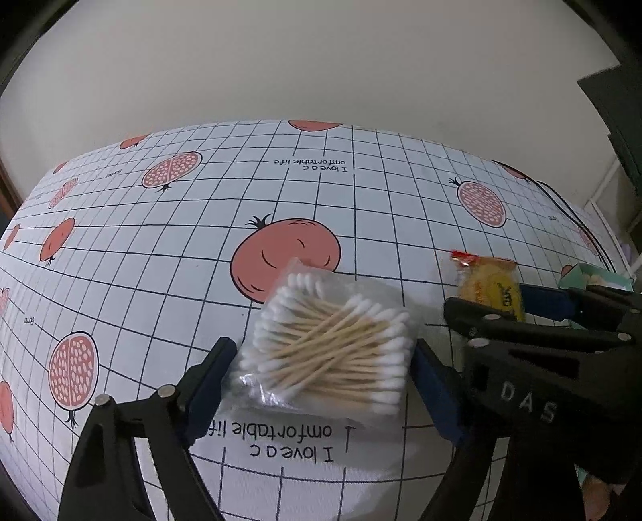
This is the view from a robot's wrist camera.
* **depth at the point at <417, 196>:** 19.8 centimetres
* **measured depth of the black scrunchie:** black scrunchie not found
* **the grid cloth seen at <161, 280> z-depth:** 14.2 centimetres
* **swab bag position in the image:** <332, 348>
